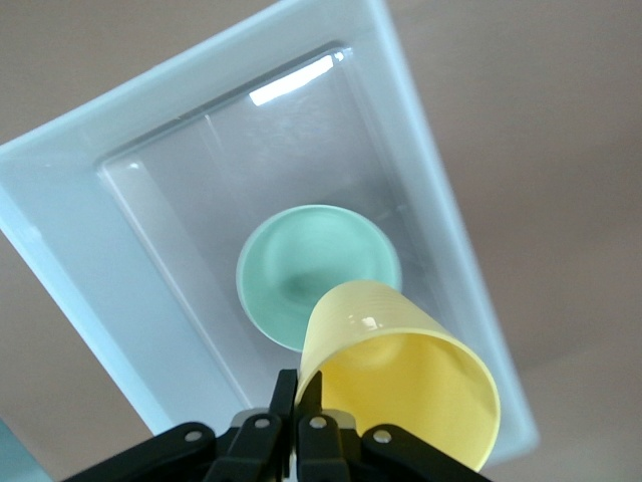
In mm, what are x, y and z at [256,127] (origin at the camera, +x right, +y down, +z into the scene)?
(-52, -90, 296)

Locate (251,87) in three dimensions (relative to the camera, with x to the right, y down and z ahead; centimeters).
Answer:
(-5.4, -11.7, 28.7)

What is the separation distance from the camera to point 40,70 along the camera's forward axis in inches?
11.19

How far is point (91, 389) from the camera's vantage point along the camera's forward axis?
0.374m

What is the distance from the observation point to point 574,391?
0.379 metres

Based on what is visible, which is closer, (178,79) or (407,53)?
(178,79)

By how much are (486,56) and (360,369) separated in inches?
9.40

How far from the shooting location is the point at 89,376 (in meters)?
0.369

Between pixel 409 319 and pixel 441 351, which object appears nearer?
pixel 409 319

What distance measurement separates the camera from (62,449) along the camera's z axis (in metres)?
0.398

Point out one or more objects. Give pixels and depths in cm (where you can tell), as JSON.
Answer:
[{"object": "bowl", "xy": [302, 272], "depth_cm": 33.1}, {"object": "clear bin", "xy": [60, 252]}]

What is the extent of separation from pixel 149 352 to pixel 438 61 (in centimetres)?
30.2

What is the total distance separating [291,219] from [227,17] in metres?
0.152

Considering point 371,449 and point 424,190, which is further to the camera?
point 424,190

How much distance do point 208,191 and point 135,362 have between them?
137 millimetres

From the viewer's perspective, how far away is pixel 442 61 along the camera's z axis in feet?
0.931

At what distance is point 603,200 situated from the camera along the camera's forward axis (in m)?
0.318

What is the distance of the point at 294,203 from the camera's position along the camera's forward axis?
0.315 m
